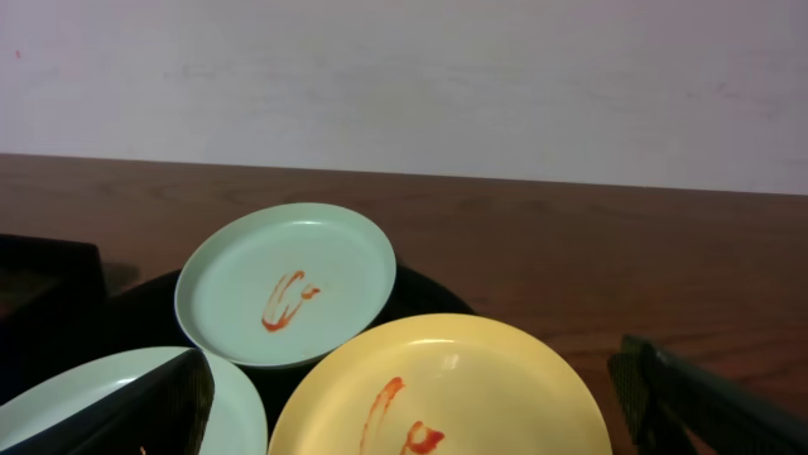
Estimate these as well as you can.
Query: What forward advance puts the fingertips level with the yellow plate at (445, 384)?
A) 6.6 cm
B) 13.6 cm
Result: B
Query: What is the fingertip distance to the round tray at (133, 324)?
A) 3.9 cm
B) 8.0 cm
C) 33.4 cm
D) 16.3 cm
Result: C
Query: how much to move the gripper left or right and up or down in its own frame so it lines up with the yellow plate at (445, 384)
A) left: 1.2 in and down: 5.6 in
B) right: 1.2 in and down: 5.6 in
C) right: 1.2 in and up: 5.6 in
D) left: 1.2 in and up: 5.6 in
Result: B
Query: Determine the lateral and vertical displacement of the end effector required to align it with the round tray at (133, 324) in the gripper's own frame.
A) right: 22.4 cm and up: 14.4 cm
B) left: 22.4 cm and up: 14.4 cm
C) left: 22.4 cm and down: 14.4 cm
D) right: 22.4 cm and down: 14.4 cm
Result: C
